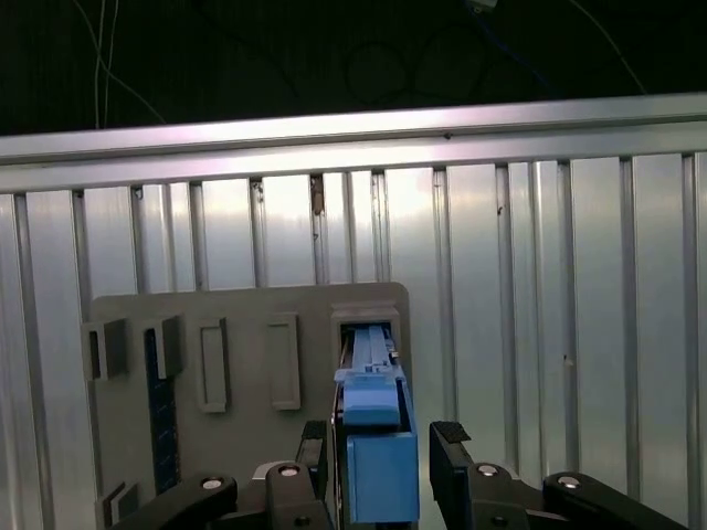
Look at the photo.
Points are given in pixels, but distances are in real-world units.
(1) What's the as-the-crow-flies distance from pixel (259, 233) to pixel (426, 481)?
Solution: About 19.9 centimetres
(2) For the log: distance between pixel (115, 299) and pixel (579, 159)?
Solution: About 31.3 centimetres
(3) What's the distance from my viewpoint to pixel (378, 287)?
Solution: About 27.8 centimetres
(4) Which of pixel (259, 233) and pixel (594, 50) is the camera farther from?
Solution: Pixel (594, 50)
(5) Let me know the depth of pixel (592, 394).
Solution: About 28.5 centimetres
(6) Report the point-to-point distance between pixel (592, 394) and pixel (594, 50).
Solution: About 102.5 centimetres
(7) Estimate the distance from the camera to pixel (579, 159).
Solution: About 27.9 centimetres
